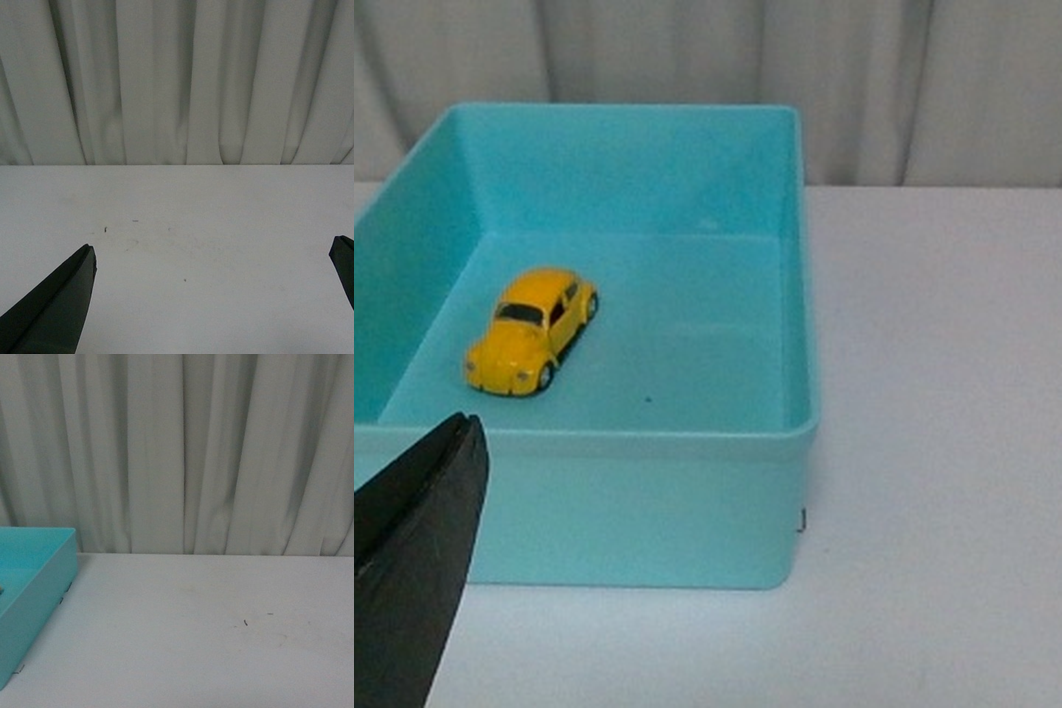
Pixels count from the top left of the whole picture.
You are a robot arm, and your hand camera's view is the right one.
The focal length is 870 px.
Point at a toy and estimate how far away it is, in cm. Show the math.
Location: (533, 331)
Edge pixels: (488, 395), (569, 271)
Apparent size = √((569 − 488)² + (395 − 271)²) = 148 px
Actual size ≈ 8.2 cm
Distance from the camera = focal length × actual size / apparent size = 870 × 8.2 / 148 = 48.2 cm
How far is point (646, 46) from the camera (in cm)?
61.6
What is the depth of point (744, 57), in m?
0.62
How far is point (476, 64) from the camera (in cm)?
61.2
